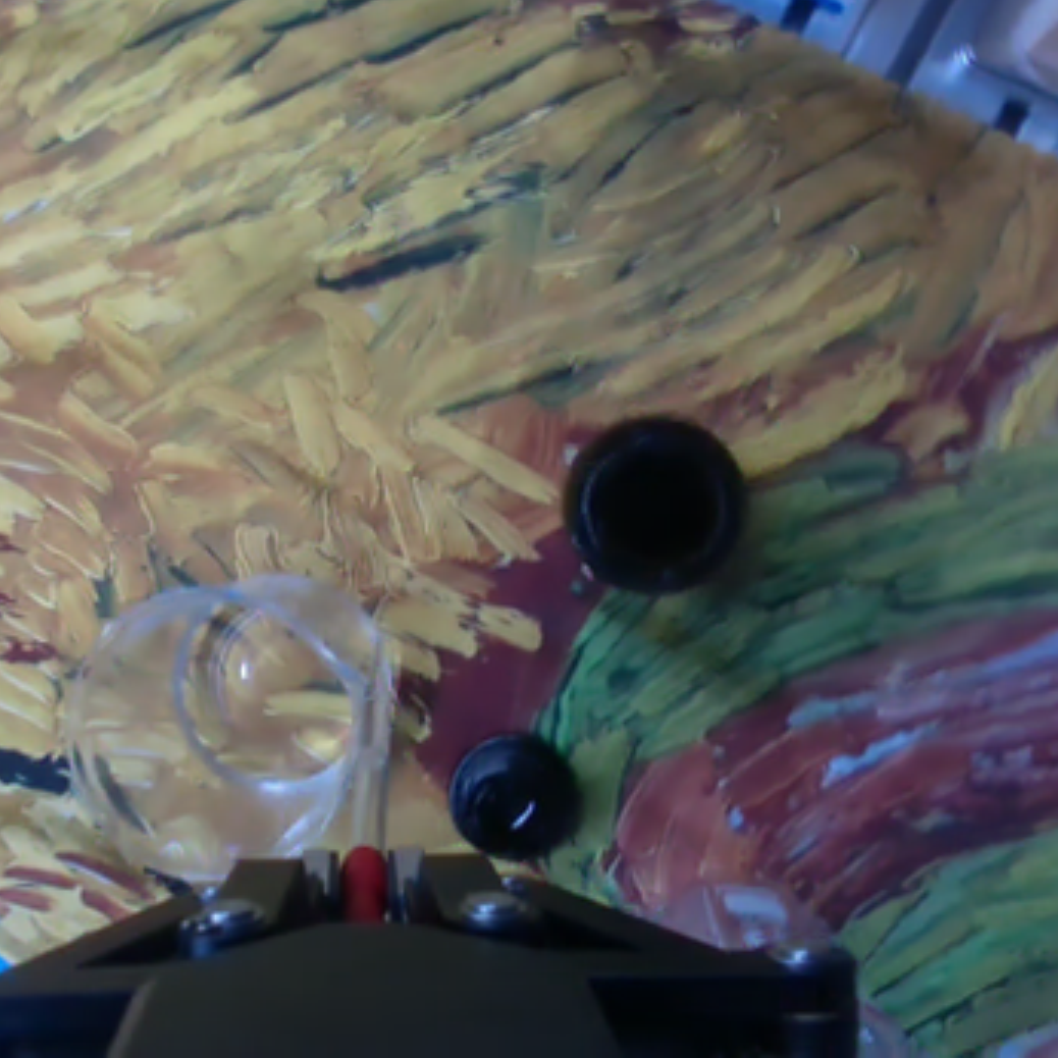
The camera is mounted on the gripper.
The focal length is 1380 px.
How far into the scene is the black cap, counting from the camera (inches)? 18.7
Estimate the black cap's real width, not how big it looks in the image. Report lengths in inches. 1.8
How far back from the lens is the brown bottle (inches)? 15.3
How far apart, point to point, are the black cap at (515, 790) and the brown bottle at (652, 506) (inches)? 5.2
